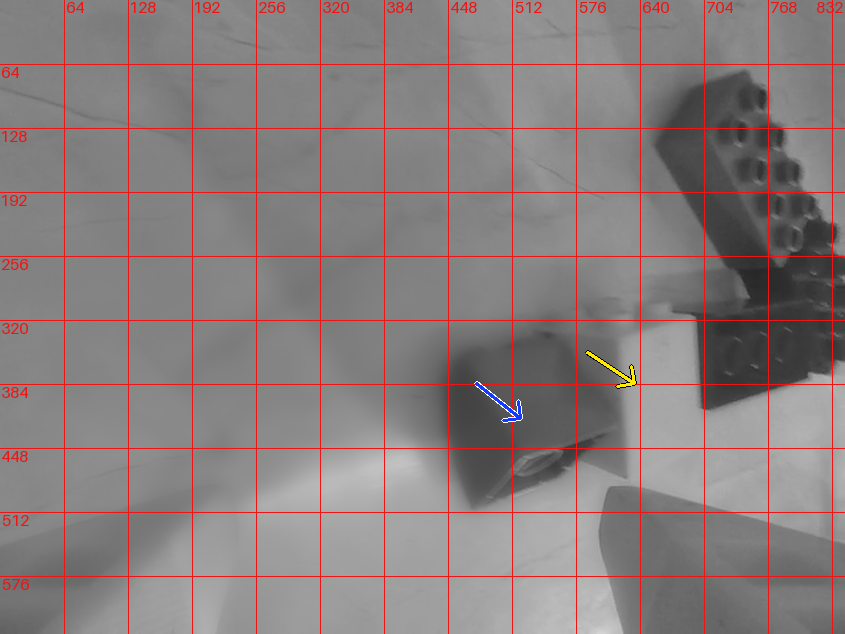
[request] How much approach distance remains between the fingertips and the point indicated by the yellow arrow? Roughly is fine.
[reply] About 4 cm.
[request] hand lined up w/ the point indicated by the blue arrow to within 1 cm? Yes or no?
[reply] No.
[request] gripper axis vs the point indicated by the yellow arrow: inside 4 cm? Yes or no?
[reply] No.
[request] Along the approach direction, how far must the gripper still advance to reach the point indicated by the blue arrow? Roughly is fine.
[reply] About 3 cm.
